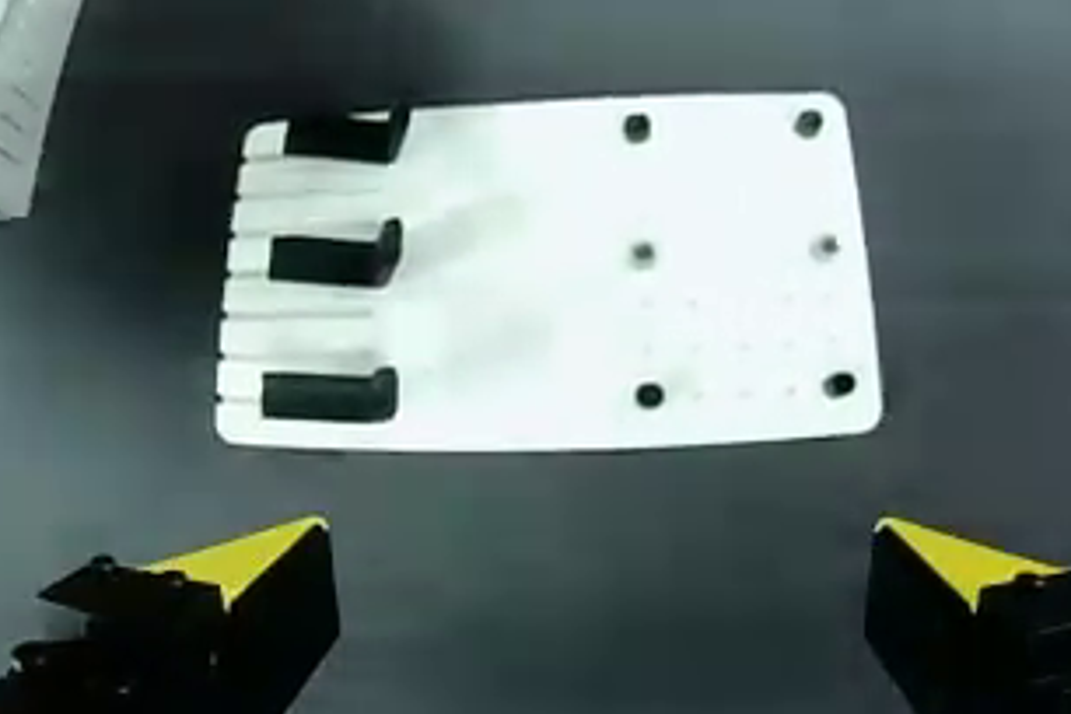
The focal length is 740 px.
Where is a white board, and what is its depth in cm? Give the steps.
Pixel: (603, 292)
Opposite edges: (538, 105), (552, 448)
Size in the image = √((552 − 538)² + (448 − 105)²) = 343 px
Physical size ≈ 15.6 cm
Depth = focal length × physical size ÷ size in the image = 740 × 15.6 ÷ 343 = 33.7 cm
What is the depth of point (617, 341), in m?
0.311
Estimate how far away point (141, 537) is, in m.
0.291
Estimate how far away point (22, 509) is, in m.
0.293
